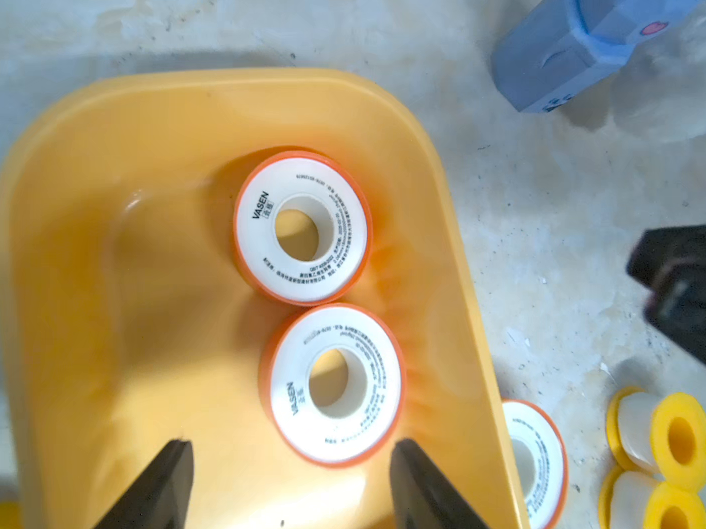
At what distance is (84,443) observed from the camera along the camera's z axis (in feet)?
0.361

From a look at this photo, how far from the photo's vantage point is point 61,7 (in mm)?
152

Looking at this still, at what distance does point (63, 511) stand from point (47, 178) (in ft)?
0.341

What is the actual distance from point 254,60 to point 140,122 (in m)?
0.102

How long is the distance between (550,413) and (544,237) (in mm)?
114

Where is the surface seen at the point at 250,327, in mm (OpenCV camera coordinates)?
(-53, 31, 166)

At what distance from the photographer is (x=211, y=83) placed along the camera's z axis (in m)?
0.115

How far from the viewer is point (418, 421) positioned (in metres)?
0.178

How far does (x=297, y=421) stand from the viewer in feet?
0.485

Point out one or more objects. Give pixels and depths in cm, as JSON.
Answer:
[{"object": "blue gadget", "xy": [602, 32], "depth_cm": 21.8}]

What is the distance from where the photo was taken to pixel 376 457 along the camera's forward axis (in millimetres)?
187

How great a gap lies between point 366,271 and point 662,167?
0.304 meters

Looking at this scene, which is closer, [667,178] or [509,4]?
[509,4]

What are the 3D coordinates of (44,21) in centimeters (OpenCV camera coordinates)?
(-15.7, -11.7, 14.8)

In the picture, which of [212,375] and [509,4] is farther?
[509,4]

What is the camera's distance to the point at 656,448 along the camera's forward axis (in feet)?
0.808

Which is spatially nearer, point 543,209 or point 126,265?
point 126,265

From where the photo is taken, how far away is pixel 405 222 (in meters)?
0.165
